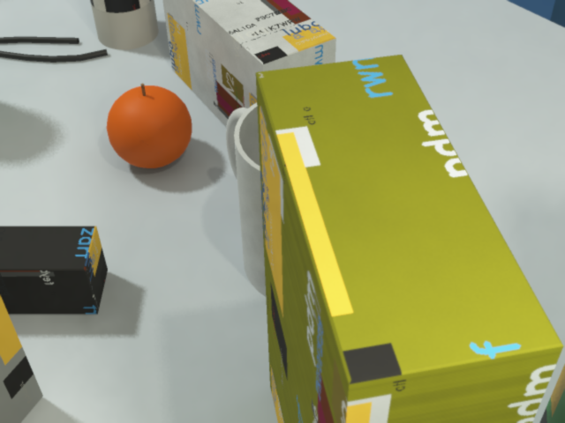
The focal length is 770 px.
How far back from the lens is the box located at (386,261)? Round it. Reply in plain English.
I'd estimate 0.24 metres.

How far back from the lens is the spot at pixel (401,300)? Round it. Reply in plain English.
I'd estimate 0.23 metres.

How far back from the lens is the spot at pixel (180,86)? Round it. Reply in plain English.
I'd estimate 0.70 metres.

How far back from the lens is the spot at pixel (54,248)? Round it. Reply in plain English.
I'd estimate 0.50 metres.

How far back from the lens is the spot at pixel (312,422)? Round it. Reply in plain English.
I'd estimate 0.30 metres.

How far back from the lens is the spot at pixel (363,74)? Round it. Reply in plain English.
I'd estimate 0.31 metres.

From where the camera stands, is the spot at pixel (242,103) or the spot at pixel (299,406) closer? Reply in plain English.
Pretty sure it's the spot at pixel (299,406).

